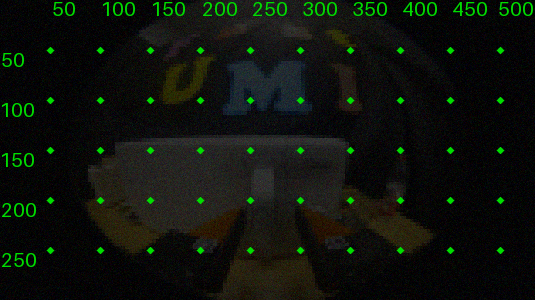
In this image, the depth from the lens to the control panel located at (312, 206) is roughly 14.7 cm.
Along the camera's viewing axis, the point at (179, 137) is 51.1 cm out.
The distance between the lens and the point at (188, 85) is 48.2 cm.
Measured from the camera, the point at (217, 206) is 14.0 cm away.
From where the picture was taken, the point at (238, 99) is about 49.1 cm away.
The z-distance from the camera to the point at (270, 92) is 48.3 cm.
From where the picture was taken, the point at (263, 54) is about 46.6 cm away.
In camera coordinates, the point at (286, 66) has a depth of 46.7 cm.
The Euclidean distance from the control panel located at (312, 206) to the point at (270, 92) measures 49.0 cm.
